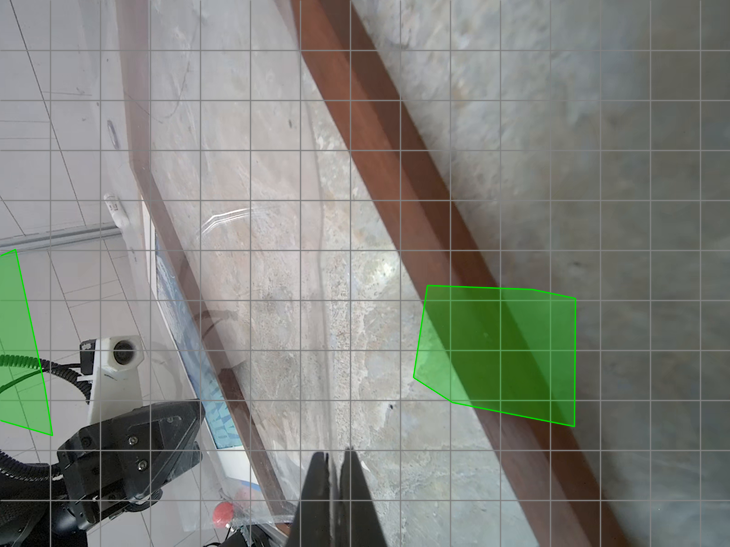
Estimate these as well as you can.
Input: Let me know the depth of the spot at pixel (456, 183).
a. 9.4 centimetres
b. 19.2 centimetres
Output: a
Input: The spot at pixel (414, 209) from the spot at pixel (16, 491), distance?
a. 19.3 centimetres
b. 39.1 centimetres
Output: b
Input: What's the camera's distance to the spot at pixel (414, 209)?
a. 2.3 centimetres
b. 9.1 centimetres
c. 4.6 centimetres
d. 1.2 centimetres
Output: b
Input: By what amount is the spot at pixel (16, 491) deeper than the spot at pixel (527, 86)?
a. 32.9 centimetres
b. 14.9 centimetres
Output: b
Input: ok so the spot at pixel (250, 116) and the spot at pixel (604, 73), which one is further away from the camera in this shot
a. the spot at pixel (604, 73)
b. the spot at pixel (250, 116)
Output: b
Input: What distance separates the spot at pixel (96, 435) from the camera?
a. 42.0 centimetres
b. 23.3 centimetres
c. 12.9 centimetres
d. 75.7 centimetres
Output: b
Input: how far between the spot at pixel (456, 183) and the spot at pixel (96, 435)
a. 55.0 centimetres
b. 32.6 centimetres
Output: b
